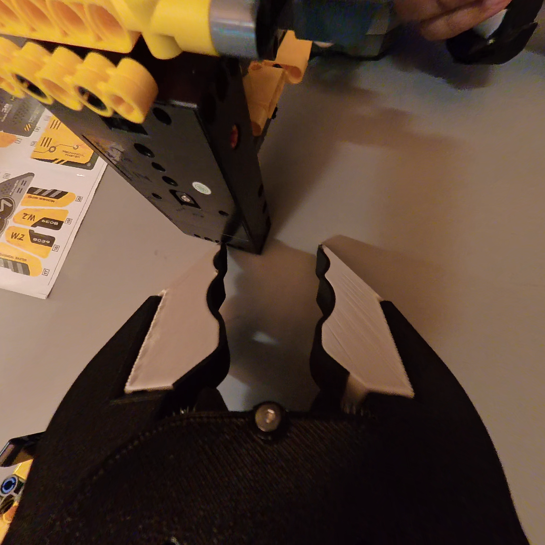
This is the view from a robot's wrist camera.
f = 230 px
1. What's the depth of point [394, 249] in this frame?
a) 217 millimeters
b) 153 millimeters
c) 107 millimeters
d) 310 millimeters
b) 153 millimeters
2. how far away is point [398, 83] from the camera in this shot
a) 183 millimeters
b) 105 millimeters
a) 183 millimeters
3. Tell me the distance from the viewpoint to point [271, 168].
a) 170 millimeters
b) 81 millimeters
a) 170 millimeters
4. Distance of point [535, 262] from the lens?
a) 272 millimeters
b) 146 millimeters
b) 146 millimeters
